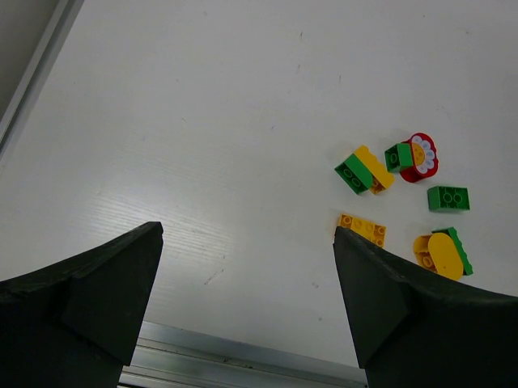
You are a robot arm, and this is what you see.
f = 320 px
What gripper opening do I need for the green brick @ 398,161, in inches?
The green brick @ 398,161: about 1.4 in.
How far are the green lego @ 445,198 and the green brick @ 398,161 from each other, in inches?
Estimated: 3.5 in.
How long would the green lego @ 445,198 be if I held it up to a ruler, in inches?
I make the green lego @ 445,198 about 2.2 in.
